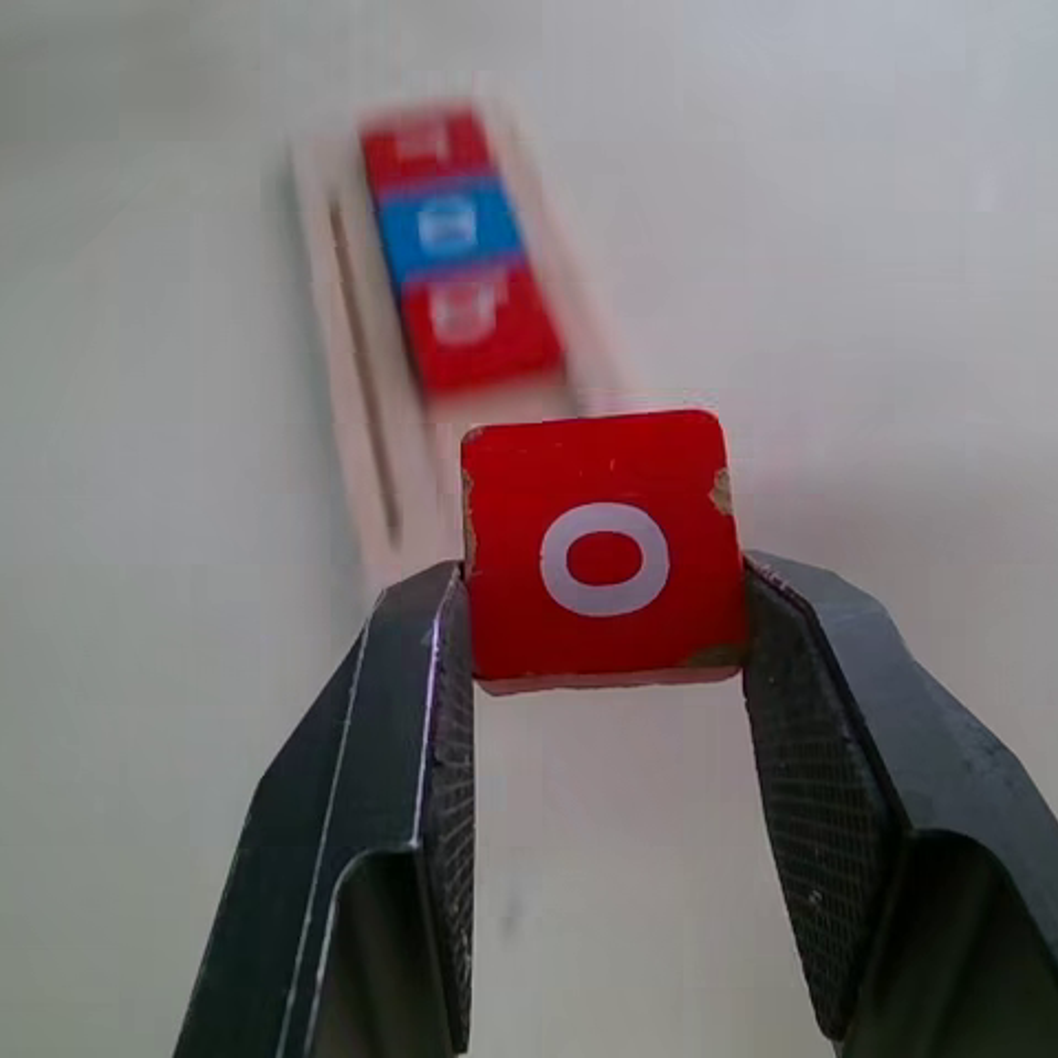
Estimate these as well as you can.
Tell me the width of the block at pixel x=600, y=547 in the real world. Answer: around 3.0 cm
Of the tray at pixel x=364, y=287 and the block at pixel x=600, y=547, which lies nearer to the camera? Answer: the block
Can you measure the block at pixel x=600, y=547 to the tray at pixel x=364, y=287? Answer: around 13.2 cm
